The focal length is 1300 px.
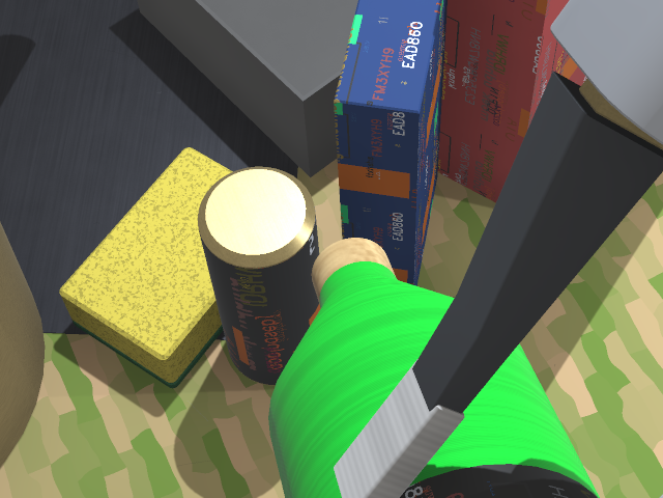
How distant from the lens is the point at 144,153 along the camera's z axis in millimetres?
762

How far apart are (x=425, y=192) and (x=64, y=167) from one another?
0.226 m

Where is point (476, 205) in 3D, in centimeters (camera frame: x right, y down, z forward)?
(8.1, -2.4, 73.6)

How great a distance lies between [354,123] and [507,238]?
0.894 ft

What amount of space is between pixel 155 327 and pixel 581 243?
0.396 metres

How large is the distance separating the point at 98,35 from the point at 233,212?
27.4cm

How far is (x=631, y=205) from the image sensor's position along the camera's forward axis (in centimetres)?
29.2

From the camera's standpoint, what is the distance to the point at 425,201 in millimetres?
673

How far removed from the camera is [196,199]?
2.295 ft

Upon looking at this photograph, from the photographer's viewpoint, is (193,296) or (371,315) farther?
(193,296)

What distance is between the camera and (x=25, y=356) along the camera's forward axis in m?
0.657

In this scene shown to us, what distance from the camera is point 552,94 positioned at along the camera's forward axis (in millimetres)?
291

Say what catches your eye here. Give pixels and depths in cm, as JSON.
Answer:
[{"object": "can", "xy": [261, 266], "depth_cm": 57.1}, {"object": "sponge", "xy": [153, 277], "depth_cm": 67.6}, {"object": "box", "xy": [391, 127], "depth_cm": 56.3}]

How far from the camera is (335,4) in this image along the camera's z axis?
2.652ft

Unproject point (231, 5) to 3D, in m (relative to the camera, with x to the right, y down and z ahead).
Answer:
(-0.062, -0.151, 0.811)

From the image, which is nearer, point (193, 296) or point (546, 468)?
point (546, 468)

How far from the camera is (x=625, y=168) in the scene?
0.286m

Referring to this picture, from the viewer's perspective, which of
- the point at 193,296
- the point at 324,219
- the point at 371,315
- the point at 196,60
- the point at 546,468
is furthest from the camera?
the point at 196,60
